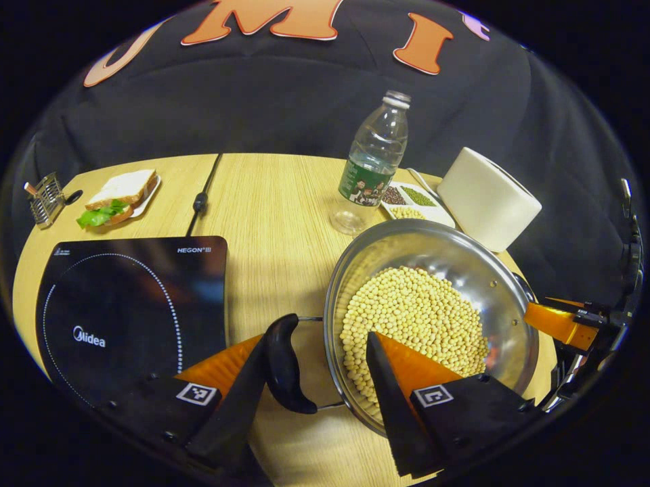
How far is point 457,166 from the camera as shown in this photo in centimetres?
37.1

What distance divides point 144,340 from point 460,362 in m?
0.31

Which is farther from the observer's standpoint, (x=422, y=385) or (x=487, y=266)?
(x=487, y=266)

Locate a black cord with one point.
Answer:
[202,196]

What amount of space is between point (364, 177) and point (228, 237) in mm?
186

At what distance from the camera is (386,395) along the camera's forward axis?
7.6cm

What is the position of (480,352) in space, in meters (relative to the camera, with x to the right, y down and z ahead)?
(0.197, 0.153, 0.184)

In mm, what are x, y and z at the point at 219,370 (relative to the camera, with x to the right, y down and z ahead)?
(-54, 75, 84)

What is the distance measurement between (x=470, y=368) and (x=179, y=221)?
0.43m

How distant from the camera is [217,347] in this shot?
4.97 inches

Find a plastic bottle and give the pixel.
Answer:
(375,159)

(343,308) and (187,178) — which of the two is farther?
(187,178)

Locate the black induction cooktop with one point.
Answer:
[128,311]

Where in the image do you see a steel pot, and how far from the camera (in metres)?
[466, 270], 0.240 metres

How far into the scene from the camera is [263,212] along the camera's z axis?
0.992 feet

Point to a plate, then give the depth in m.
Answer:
[145,201], 0.254 m

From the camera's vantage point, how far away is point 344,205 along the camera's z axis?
28.4 centimetres

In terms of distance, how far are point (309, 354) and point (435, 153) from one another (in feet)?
1.89

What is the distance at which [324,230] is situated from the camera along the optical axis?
0.30m

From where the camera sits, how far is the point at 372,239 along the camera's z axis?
196mm

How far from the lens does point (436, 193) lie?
0.47m

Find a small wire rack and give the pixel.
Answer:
(45, 199)

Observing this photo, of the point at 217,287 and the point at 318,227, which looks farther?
the point at 318,227
